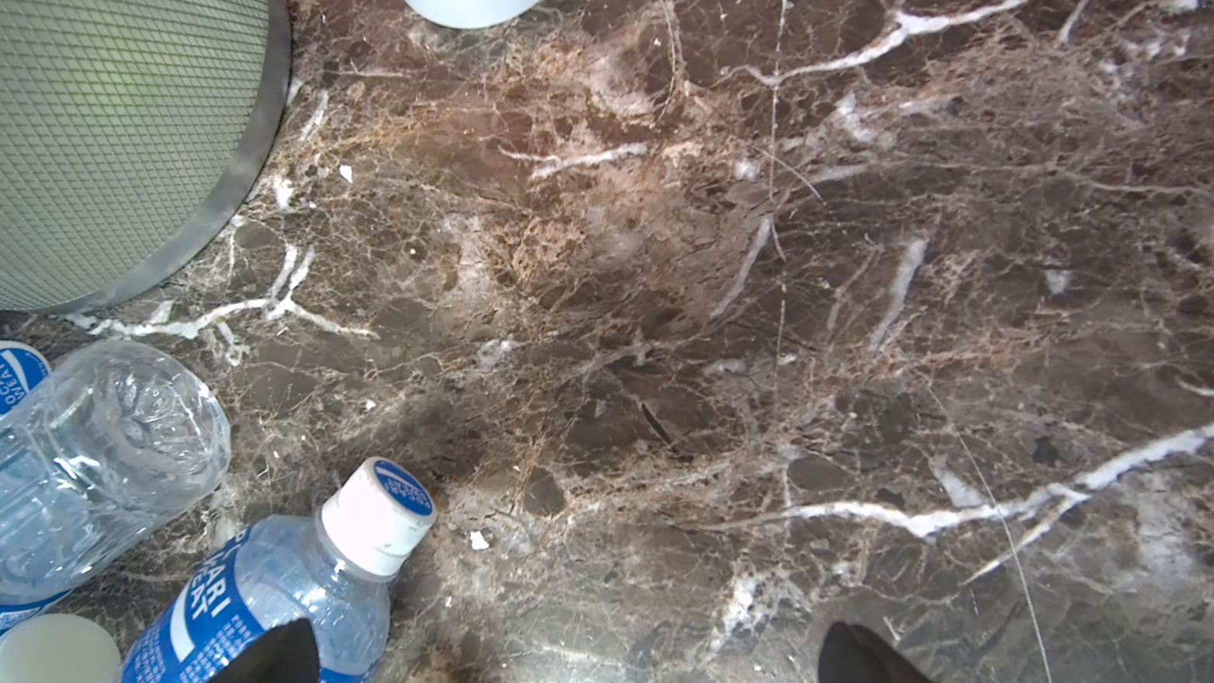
Seen in the photo, is the blue-labelled bottle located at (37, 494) positioned left or right of the white cap located at (377, 517)?
left

Would the white cap located at (377, 517) be too wide for fingers opened to 1 centimetre? Yes or no?
yes

